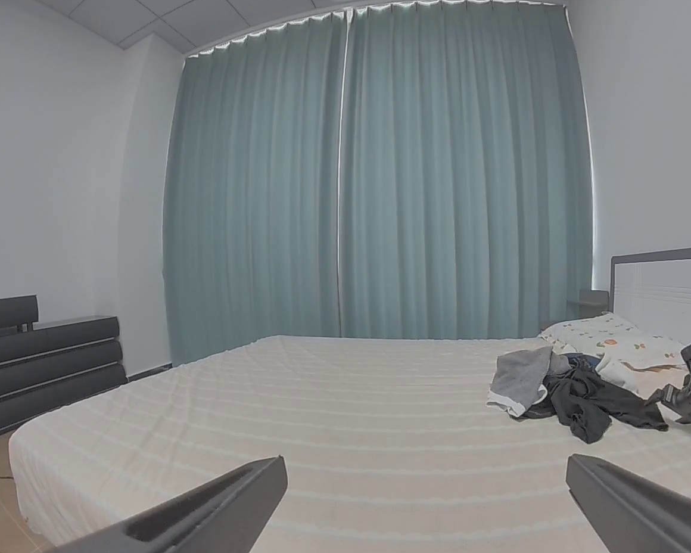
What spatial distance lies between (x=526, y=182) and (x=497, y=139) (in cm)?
34.8

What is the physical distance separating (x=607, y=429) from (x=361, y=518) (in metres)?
0.549

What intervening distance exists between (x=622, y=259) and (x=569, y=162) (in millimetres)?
819

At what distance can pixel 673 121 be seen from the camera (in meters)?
0.742

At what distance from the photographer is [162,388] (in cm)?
94.7

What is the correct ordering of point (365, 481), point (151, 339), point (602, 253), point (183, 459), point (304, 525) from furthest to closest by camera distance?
point (151, 339) → point (602, 253) → point (183, 459) → point (365, 481) → point (304, 525)

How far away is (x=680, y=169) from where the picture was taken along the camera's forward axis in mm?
736

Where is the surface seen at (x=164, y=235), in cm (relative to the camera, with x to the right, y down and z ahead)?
(-160.6, -38.1, 265.5)

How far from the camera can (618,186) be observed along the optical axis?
125.1cm

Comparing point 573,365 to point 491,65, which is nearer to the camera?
point 573,365

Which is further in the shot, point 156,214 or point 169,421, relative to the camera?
point 156,214

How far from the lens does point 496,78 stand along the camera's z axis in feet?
5.876

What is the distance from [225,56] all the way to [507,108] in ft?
8.033

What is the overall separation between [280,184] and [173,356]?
69.06 inches

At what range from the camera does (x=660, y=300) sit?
852 mm

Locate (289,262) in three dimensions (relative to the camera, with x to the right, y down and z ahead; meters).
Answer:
(-0.403, -0.101, 2.259)

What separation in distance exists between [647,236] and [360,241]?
1.676m

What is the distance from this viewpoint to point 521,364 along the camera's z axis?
703 millimetres

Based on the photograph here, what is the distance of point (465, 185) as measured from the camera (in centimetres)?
186.8

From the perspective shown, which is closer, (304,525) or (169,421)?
(304,525)

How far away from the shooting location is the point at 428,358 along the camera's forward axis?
4.029 feet

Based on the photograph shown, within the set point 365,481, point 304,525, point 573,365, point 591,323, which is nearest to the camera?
point 304,525

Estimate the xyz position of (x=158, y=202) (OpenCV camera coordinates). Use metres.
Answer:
(-1.653, -0.655, 2.606)
